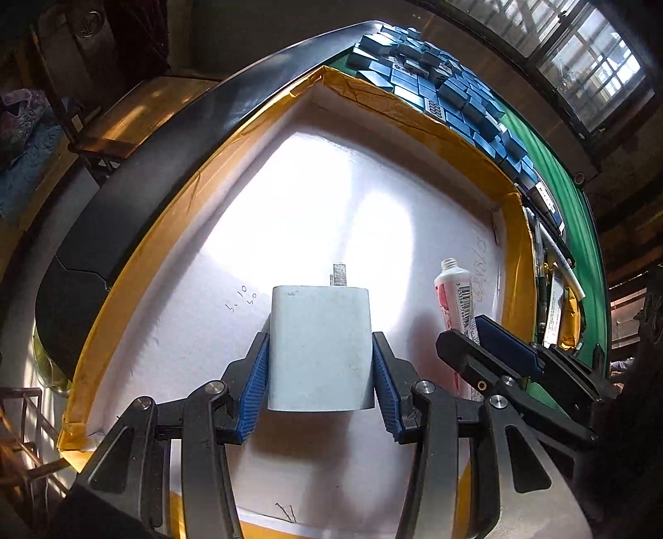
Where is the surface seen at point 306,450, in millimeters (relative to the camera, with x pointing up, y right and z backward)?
(-94, -7, -112)

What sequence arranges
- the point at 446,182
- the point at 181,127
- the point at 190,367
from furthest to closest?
the point at 446,182, the point at 181,127, the point at 190,367

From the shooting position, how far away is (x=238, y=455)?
0.103 meters

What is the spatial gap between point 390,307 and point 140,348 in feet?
0.483

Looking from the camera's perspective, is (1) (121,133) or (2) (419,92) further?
(1) (121,133)

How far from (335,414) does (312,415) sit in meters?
0.012

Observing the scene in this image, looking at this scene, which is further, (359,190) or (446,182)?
(446,182)

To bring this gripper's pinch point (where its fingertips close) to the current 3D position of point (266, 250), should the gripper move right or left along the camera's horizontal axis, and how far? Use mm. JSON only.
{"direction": "left", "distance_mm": 30}

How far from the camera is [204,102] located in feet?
0.600

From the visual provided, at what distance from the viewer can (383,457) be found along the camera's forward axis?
0.119m

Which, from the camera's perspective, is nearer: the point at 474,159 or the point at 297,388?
the point at 297,388

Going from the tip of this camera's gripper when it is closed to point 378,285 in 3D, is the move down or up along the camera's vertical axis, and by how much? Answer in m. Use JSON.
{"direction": "up", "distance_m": 0.027}

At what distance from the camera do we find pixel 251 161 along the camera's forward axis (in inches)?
5.98

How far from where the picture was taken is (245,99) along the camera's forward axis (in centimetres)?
19.4

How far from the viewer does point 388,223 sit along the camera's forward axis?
17.4 centimetres

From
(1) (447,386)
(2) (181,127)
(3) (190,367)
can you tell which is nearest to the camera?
(3) (190,367)

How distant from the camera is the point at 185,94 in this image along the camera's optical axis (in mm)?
526

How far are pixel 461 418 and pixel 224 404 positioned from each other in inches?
3.06

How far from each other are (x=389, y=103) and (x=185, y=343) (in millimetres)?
233

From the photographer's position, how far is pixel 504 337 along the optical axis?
0.114m

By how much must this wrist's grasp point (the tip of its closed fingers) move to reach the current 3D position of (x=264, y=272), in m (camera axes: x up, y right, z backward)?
(0.035, -0.030, -0.009)

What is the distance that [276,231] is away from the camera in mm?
149

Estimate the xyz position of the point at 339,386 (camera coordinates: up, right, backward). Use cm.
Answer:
(-4.5, 0.8, -9.4)

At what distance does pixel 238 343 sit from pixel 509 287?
212 mm

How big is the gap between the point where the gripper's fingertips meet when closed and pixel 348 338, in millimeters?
32

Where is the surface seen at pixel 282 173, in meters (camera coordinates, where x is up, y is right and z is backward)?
(0.068, -0.025, -0.164)

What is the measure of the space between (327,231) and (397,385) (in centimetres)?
10.4
